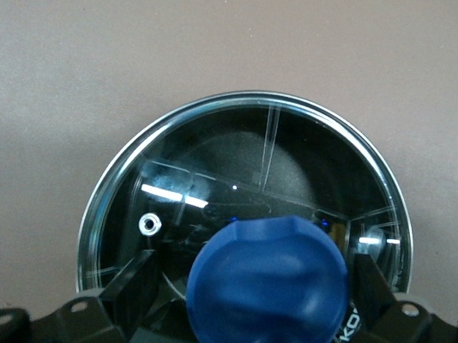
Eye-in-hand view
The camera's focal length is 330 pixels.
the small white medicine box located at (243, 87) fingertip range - Small white medicine box not found
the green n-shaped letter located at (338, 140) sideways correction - Not visible
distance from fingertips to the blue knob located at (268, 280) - 0.039 m
